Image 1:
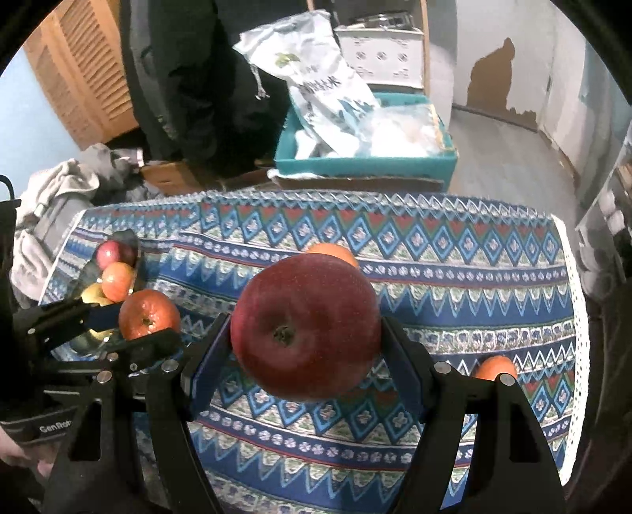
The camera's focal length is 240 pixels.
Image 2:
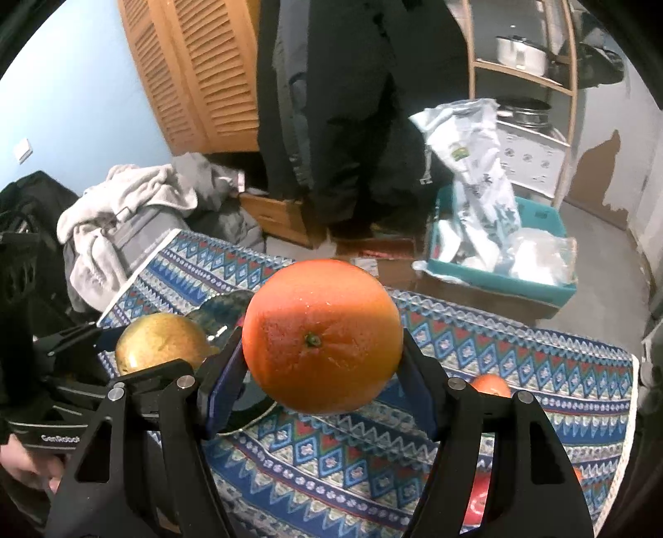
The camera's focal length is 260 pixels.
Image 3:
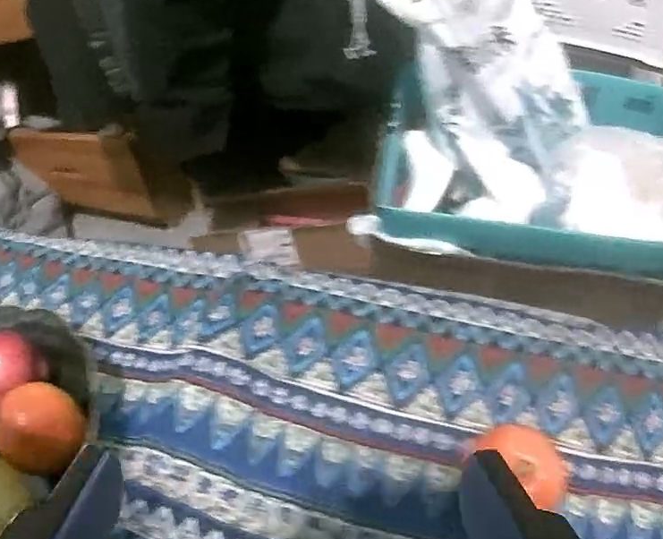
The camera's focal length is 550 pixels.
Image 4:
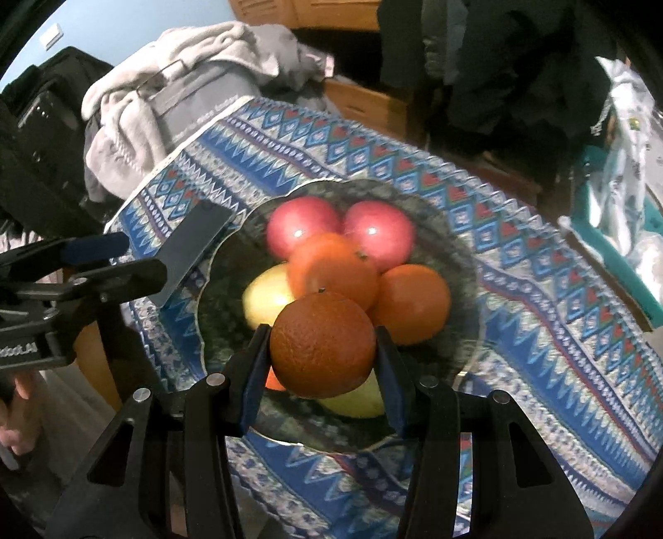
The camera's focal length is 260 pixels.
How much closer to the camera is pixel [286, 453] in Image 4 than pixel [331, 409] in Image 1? 3 cm
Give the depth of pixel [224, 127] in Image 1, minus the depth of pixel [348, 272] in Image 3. -17 cm
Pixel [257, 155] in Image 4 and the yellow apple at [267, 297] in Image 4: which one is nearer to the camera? the yellow apple at [267, 297] in Image 4
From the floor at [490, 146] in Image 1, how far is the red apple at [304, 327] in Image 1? 133 cm
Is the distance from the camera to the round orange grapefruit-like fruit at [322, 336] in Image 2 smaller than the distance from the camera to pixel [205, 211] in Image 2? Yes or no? yes
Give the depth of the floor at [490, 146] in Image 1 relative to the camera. 86 cm
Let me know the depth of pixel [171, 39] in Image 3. 52 cm
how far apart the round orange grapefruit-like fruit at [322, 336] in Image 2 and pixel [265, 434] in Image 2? 29 cm
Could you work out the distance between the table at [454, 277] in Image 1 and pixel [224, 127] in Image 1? 62 cm
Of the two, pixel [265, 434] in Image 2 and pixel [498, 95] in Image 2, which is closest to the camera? pixel [265, 434] in Image 2
